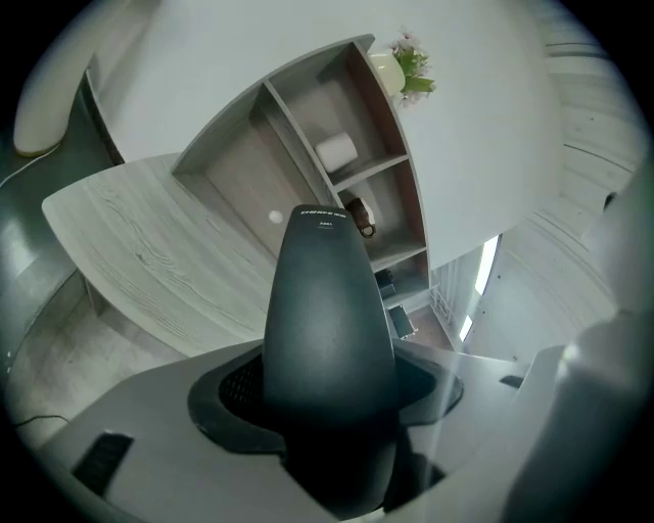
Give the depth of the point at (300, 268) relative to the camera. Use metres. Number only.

0.100

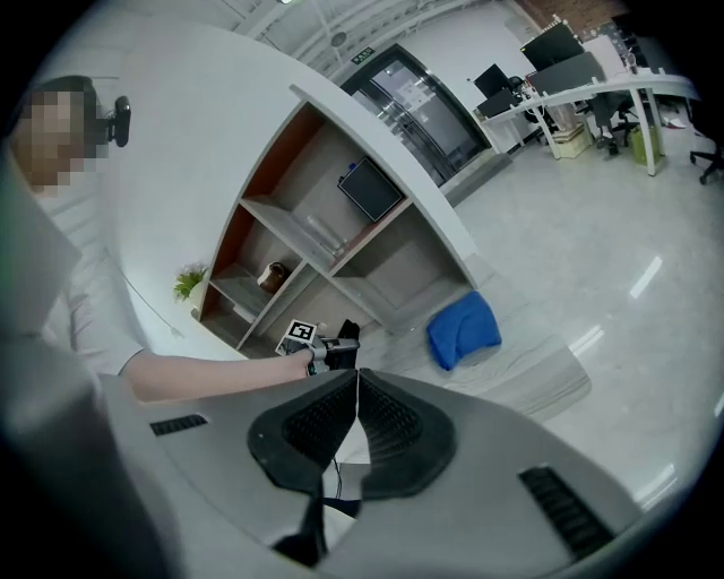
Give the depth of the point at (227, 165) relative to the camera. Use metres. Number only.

0.378

